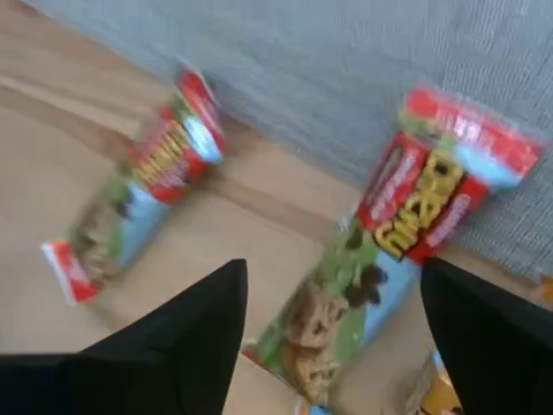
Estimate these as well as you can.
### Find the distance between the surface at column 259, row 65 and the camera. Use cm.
14.8

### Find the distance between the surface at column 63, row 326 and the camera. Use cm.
24.7

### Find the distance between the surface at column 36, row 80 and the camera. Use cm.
22.2

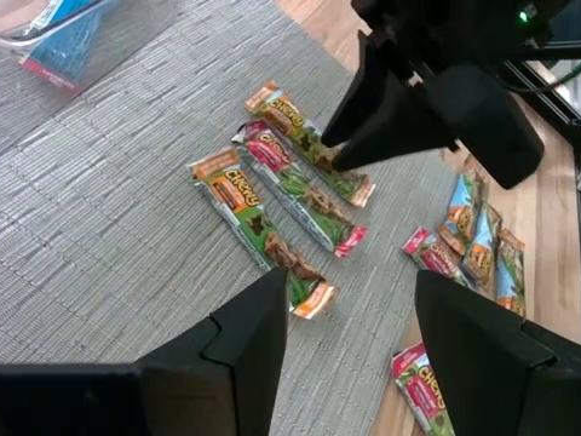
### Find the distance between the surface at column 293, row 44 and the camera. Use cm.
41.7

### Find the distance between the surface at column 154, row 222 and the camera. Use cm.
27.2

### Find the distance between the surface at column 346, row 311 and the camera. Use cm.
31.0

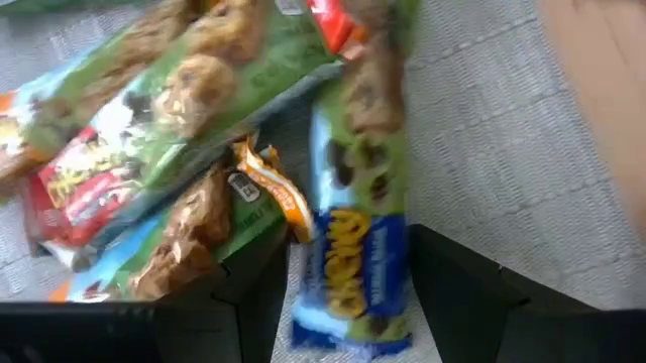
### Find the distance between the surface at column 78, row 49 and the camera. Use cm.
13.2

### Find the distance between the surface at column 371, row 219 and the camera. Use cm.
9.1

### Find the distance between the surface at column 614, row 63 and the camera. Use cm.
9.8

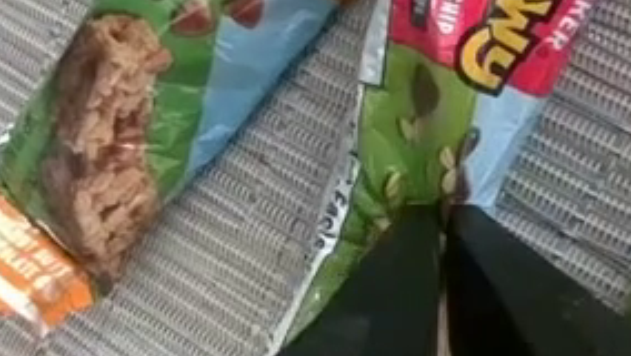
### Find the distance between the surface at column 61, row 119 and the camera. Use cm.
13.1

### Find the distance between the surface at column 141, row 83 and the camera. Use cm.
12.4

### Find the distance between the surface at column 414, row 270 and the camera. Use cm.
8.1

